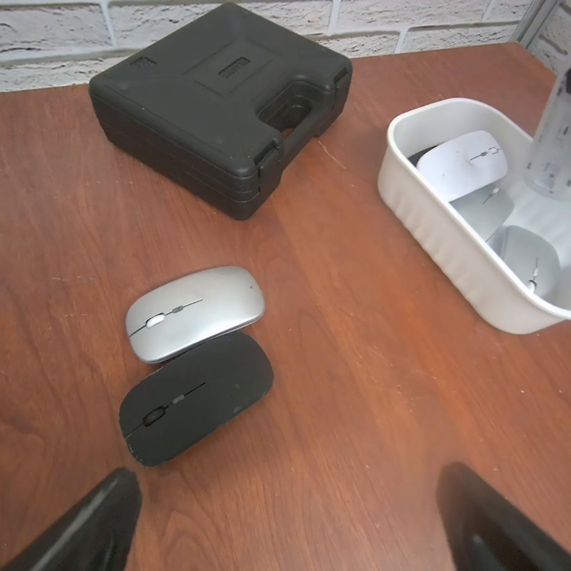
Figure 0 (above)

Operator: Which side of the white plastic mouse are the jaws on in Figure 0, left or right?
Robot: left
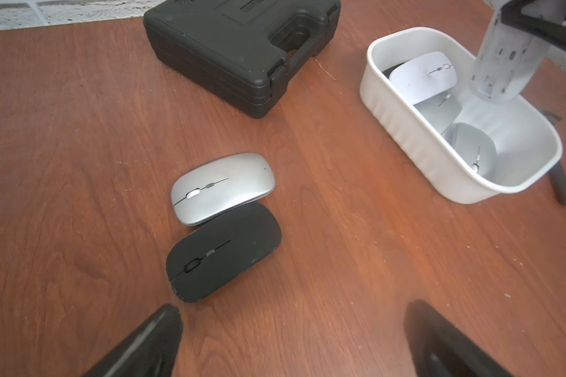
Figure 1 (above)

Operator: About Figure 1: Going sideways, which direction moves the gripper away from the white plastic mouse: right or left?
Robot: left
